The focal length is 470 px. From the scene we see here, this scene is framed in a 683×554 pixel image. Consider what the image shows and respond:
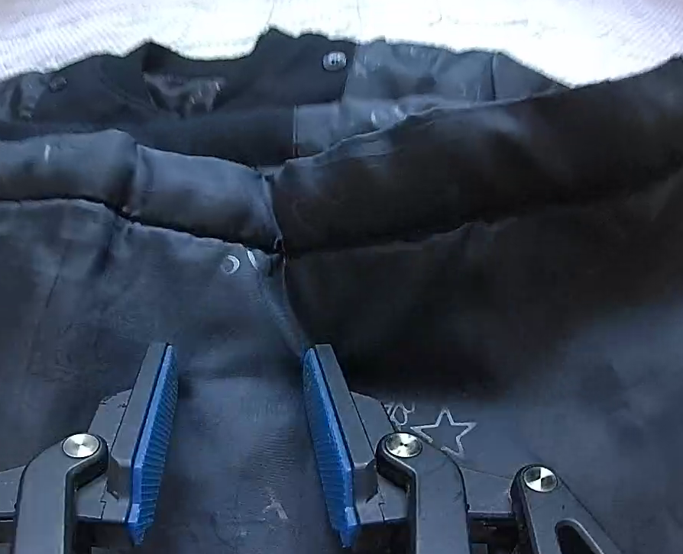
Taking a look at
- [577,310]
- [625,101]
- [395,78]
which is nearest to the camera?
[625,101]

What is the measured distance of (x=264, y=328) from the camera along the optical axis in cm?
13.7

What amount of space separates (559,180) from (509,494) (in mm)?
88

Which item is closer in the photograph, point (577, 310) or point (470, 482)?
point (470, 482)

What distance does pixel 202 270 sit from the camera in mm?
145

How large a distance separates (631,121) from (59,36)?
49.8 cm

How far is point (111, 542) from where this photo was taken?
0.064 metres

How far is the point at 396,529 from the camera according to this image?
7.2 centimetres

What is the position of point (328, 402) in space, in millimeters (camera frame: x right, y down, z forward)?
(-2, 27, 99)

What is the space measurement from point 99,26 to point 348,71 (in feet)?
0.989

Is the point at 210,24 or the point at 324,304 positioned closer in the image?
the point at 324,304

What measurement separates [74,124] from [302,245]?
20.9cm

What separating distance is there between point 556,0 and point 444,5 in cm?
11.4

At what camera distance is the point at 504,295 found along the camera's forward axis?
0.136 metres

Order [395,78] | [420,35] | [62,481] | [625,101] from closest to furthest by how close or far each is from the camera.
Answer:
1. [62,481]
2. [625,101]
3. [395,78]
4. [420,35]

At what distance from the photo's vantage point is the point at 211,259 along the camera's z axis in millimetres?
147

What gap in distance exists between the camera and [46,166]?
5.85 inches

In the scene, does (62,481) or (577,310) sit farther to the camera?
(577,310)

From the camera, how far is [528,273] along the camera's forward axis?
0.443 ft

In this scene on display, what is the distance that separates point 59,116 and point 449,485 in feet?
1.018

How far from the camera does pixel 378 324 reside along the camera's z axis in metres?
0.140

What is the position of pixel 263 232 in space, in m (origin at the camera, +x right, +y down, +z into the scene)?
(-0.025, -0.014, 0.151)

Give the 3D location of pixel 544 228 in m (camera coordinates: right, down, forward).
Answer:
(0.062, -0.013, 0.134)
